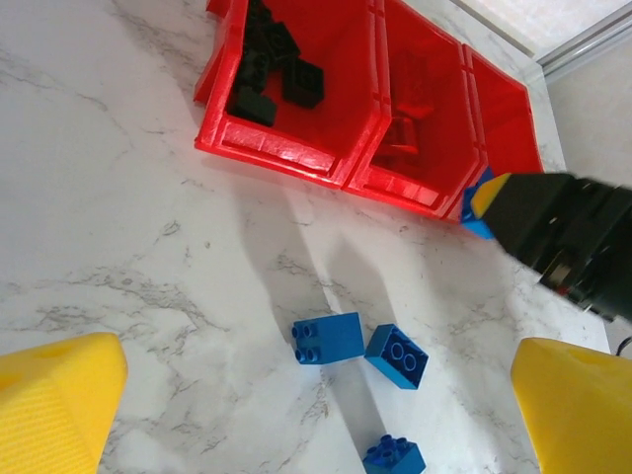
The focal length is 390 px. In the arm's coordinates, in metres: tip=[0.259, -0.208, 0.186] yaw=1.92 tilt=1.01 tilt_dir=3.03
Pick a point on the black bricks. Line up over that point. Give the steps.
Black bricks: pixel (272, 69)
Spot straight below the gripper: (151, 363)
Gap right in the image ≈ 0.057 m
Gap up in the image ≈ 0.239 m
Image right, in the arm's axes = (cos(yaw), sin(yaw)) = (cos(1.92), sin(1.92)) = (-0.342, 0.940)
Image up, in the arm's axes = (-sin(yaw), cos(yaw)) = (-0.940, -0.342)
Move = gap right × image right + gap up × image up = 0.057 × (-0.342, 0.940) + 0.239 × (-0.940, -0.342) = (-0.244, -0.028) m
Goal = tip + move = (0.259, -0.208) + (-0.244, -0.028) = (0.015, -0.236) m
Length of the move = √((-0.244)² + (-0.028)²) = 0.246 m
Lined up to begin with (within 0.02 m)? 0.246 ≥ 0.02, so no
